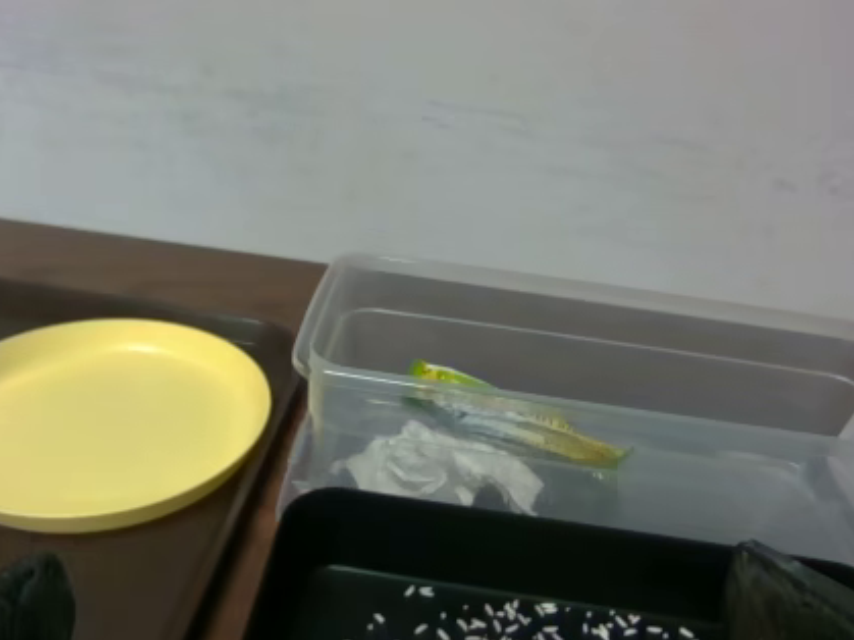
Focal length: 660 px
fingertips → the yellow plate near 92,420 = 32.8 cm.
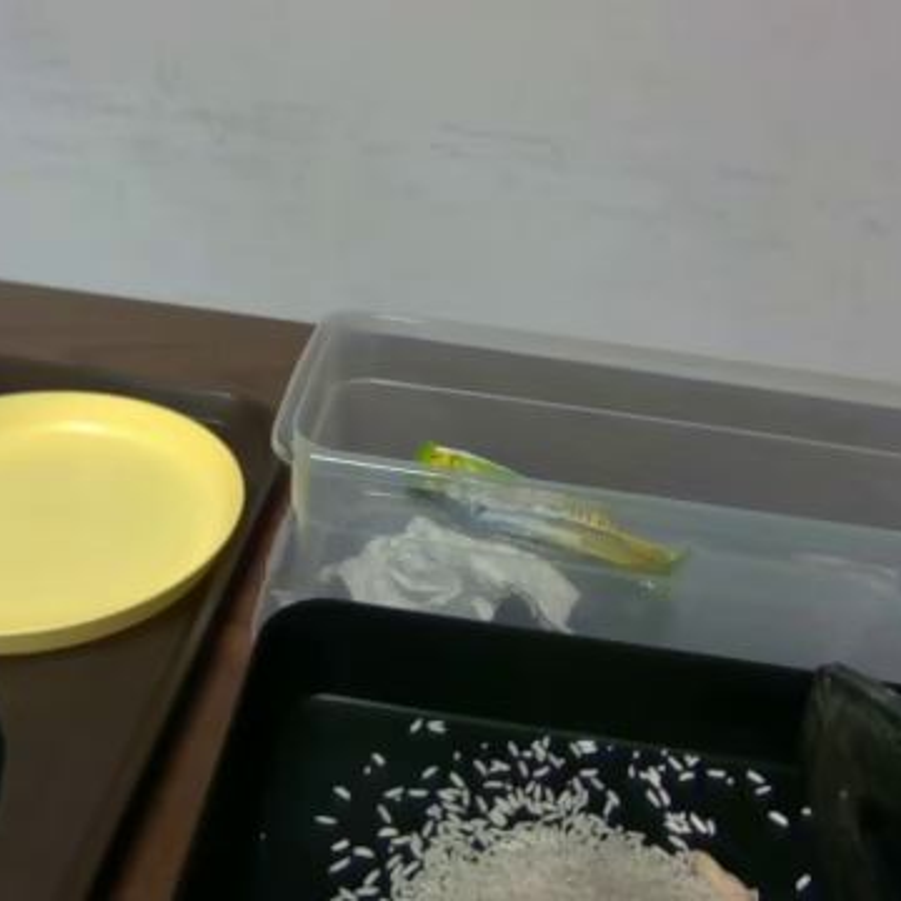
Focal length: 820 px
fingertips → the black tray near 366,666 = 21.5 cm.
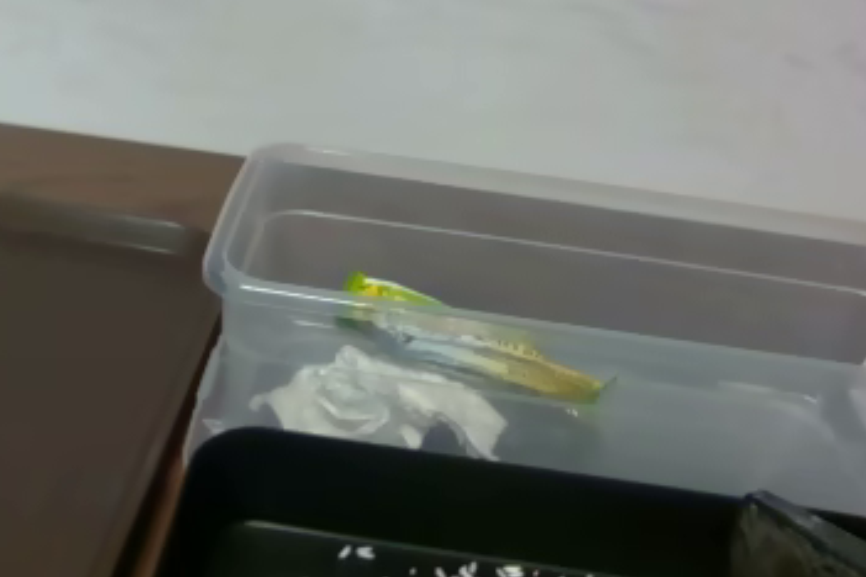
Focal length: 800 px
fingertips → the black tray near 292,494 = 21.5 cm.
